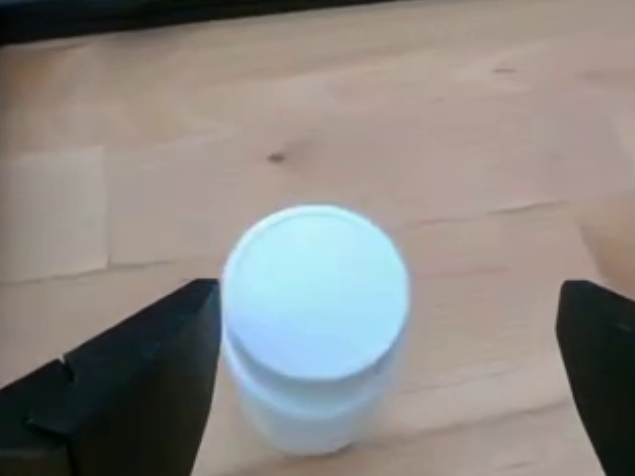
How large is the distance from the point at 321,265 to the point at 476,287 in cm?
9.2

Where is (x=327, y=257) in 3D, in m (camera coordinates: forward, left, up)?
(0.124, -0.002, -0.003)

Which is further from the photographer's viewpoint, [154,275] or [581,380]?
[154,275]

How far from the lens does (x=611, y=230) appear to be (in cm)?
21.3

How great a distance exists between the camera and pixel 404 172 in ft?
0.72

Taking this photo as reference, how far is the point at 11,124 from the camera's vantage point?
8.55 inches

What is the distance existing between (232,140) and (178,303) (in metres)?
0.13

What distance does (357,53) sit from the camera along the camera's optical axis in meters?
0.24

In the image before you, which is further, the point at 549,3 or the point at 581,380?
the point at 549,3

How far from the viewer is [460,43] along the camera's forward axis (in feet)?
0.81

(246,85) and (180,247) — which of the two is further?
(246,85)

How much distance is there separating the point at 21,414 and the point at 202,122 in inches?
6.67

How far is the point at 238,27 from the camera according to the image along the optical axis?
0.24m

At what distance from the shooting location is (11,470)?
0.05 metres

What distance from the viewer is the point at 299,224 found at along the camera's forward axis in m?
0.13

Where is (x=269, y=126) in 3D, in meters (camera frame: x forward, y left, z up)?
(0.223, 0.017, 0.039)

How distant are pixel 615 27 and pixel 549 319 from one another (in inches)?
5.24
